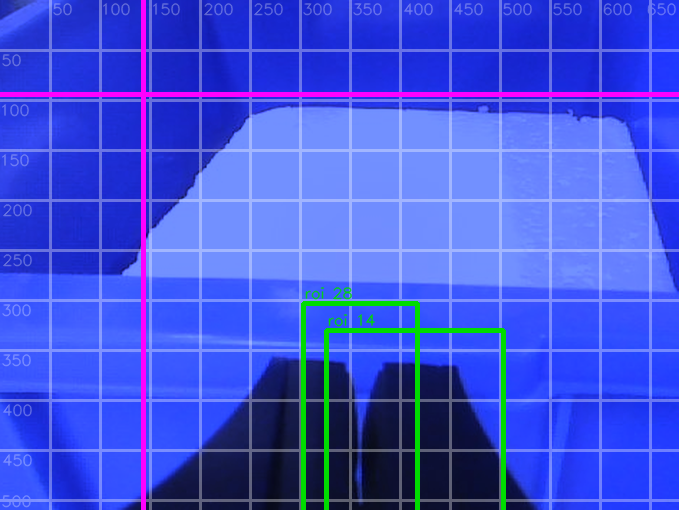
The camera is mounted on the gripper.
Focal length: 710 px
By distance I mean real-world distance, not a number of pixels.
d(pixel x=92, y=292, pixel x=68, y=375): 1.7cm
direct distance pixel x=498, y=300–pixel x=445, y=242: 20.0cm
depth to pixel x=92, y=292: 14.5cm
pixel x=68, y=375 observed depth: 14.0cm
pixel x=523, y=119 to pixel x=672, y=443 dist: 34.2cm
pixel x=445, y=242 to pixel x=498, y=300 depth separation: 19.8cm
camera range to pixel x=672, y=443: 16.3cm
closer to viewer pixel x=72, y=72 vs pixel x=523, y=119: pixel x=72, y=72
